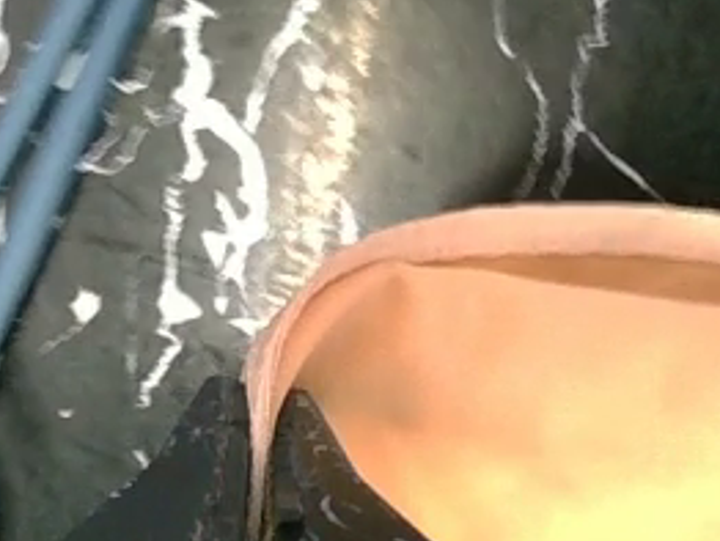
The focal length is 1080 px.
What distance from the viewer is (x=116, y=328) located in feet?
0.704

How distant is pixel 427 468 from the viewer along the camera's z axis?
17.9cm

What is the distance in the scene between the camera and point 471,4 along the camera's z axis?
6.94 inches

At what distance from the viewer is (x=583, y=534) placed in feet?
0.613

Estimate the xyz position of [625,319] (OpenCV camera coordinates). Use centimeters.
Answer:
(4.1, 0.8, 17.1)

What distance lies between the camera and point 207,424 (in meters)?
0.123

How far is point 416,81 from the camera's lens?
0.182 meters

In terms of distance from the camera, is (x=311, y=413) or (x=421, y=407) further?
(x=421, y=407)

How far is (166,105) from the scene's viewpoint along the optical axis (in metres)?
0.197

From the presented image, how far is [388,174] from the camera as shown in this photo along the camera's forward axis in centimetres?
18.8

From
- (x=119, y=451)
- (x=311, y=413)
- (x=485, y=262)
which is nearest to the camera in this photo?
(x=311, y=413)

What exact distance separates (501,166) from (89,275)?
0.086 metres

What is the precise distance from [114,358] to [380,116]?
77 mm

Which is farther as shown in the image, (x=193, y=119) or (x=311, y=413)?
(x=193, y=119)

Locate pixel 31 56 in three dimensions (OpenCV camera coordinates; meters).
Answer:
(-0.062, -0.041, 0.199)

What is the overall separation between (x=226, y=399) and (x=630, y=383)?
0.072 m

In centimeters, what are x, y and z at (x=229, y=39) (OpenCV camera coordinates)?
(-2.3, -4.1, 19.0)

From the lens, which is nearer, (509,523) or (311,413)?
(311,413)

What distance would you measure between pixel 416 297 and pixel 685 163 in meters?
0.048

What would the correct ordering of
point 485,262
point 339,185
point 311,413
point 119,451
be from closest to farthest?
point 311,413, point 485,262, point 339,185, point 119,451

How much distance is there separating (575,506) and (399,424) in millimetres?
36

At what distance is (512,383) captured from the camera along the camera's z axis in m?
0.175

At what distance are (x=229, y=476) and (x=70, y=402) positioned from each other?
0.128 m
